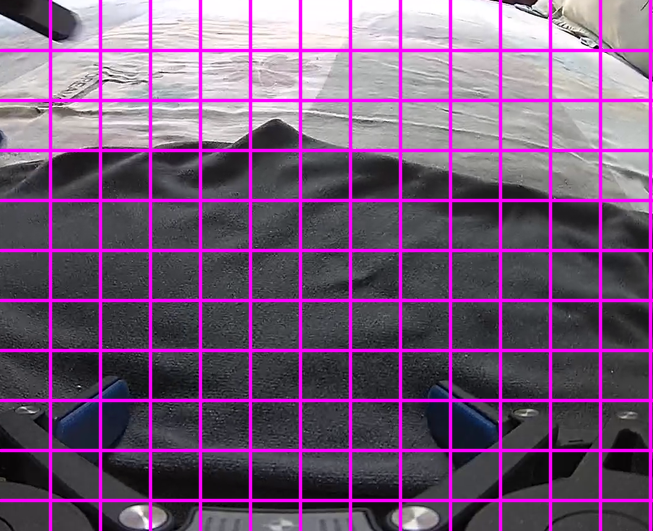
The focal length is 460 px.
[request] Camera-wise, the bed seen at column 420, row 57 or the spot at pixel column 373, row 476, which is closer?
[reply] The spot at pixel column 373, row 476
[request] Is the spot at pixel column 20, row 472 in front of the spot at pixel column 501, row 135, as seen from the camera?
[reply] Yes
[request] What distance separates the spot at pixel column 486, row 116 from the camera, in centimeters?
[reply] 35.8 centimeters
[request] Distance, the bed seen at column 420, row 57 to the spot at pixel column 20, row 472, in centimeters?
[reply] 51.6 centimeters
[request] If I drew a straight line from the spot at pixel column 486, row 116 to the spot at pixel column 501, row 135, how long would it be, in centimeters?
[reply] 3.8 centimeters
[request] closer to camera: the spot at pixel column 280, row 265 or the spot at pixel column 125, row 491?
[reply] The spot at pixel column 125, row 491
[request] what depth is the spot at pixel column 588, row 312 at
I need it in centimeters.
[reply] 18.4 centimeters
